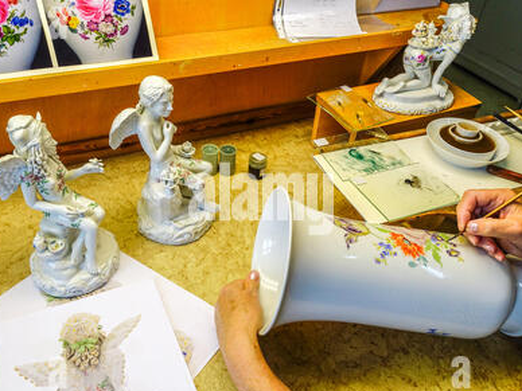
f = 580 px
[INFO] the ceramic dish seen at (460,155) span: 13.4 centimetres
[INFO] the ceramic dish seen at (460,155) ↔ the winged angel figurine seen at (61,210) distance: 60.6 centimetres
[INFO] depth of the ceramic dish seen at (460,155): 92.3 centimetres
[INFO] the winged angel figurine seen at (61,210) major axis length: 25.0 centimetres
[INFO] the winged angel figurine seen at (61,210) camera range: 74.3 centimetres
